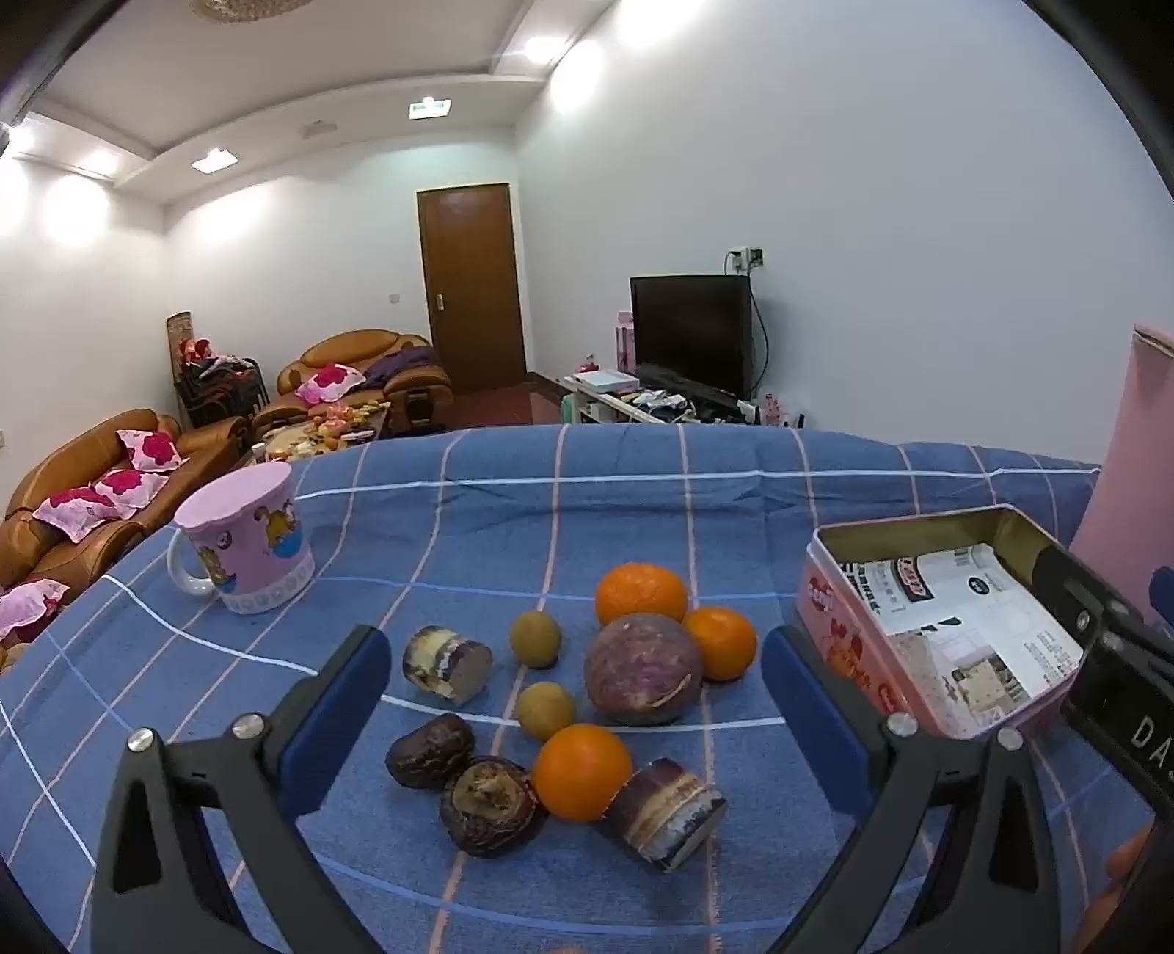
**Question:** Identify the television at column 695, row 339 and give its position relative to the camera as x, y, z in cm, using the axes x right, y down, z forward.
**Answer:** (47.2, -63.4, 163.0)

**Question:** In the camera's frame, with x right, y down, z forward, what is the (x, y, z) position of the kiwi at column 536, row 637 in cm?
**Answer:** (-1.8, 6.6, 21.1)

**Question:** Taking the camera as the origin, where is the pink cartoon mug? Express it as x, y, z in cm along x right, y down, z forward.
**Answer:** (-21.5, 1.5, 23.4)

